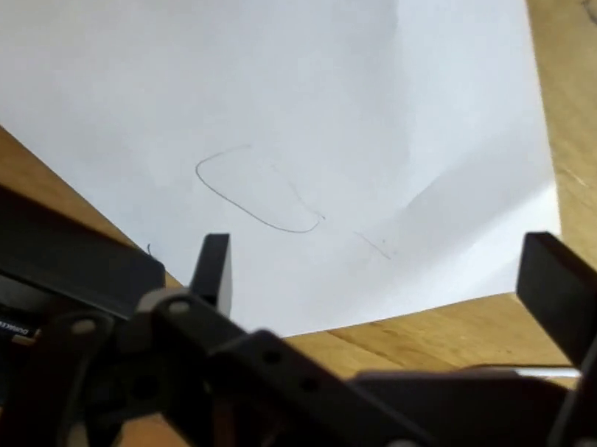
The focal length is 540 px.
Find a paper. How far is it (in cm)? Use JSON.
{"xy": [290, 63], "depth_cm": 21.1}
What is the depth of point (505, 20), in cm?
19.4
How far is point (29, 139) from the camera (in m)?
0.246
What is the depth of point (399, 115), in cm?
22.9
